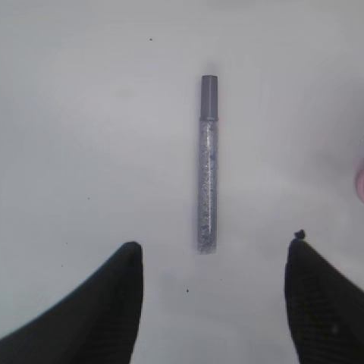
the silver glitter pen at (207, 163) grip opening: 1.4 centimetres.
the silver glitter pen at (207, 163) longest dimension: 12.8 centimetres.
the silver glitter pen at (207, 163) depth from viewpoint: 26.5 centimetres.
